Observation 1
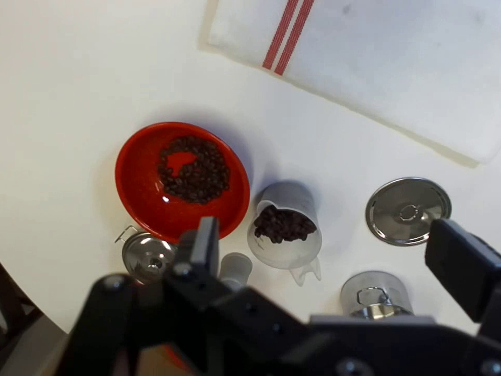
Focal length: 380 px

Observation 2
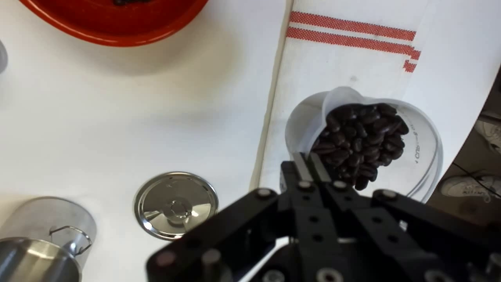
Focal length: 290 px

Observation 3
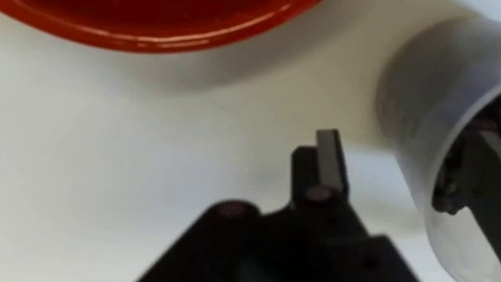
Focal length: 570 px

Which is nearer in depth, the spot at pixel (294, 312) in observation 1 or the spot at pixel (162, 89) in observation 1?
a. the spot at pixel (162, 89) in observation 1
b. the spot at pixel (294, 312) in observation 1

a. the spot at pixel (162, 89) in observation 1

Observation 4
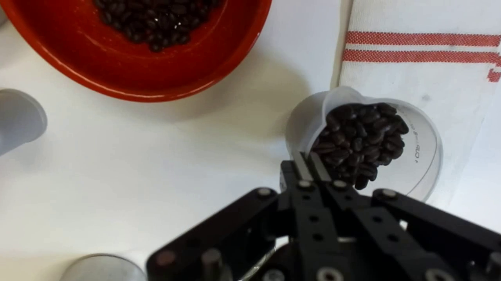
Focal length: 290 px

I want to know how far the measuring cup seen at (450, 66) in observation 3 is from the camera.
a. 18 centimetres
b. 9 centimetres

a. 18 centimetres

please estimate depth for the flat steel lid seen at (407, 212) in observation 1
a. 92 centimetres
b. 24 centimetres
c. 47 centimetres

c. 47 centimetres

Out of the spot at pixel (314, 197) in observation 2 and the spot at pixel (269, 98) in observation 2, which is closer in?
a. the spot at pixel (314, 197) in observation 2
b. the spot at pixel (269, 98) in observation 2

a. the spot at pixel (314, 197) in observation 2

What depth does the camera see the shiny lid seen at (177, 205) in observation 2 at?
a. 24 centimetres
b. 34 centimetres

b. 34 centimetres

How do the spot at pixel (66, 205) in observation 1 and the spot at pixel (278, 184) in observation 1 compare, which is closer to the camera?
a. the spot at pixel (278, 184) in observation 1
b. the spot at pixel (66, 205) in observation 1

a. the spot at pixel (278, 184) in observation 1

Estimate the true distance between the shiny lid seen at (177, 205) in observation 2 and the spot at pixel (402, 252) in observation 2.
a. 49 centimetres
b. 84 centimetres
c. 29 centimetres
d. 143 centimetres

c. 29 centimetres

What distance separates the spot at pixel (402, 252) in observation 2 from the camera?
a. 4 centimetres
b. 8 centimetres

b. 8 centimetres

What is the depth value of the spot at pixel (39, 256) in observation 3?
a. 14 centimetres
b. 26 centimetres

b. 26 centimetres

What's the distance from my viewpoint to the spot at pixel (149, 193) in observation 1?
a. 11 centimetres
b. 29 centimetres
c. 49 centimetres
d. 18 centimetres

c. 49 centimetres

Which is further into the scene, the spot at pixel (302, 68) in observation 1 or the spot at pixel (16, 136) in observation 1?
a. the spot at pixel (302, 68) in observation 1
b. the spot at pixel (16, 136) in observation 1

b. the spot at pixel (16, 136) in observation 1

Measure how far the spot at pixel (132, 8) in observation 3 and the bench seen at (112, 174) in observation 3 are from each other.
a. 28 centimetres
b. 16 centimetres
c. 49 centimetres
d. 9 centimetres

d. 9 centimetres

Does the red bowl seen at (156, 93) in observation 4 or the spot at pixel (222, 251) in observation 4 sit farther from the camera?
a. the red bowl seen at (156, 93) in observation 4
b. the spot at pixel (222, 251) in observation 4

a. the red bowl seen at (156, 93) in observation 4

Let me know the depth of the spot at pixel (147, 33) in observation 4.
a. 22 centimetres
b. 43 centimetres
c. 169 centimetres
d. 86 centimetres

a. 22 centimetres

